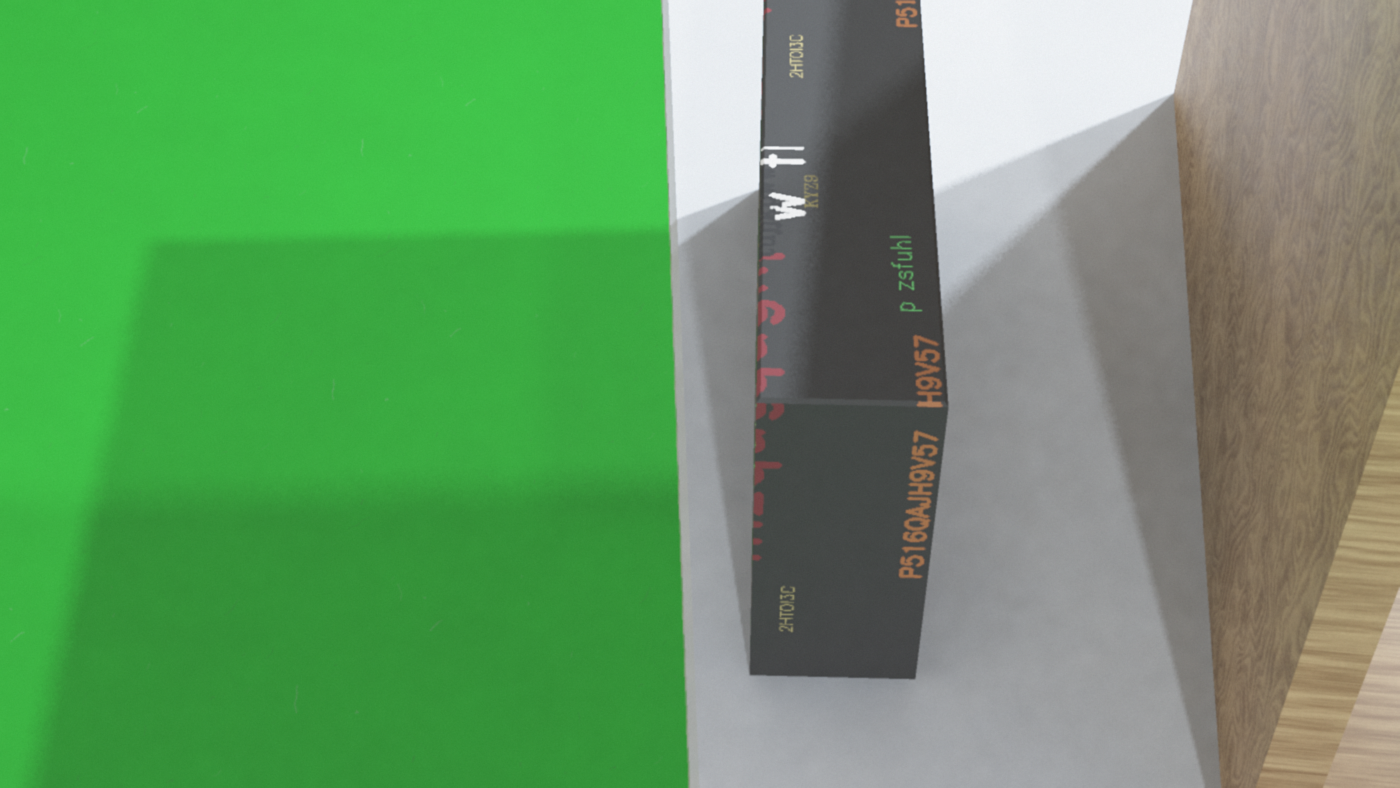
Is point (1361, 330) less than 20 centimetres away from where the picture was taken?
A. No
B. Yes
A.

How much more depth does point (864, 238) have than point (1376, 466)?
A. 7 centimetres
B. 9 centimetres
B.

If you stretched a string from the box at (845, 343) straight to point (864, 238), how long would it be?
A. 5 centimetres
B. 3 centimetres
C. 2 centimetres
B.

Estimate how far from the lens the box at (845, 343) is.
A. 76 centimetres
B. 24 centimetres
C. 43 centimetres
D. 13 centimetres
C.

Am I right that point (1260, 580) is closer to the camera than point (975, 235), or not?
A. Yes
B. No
A.

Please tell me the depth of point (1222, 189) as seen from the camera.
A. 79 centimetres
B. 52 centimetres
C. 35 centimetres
B.

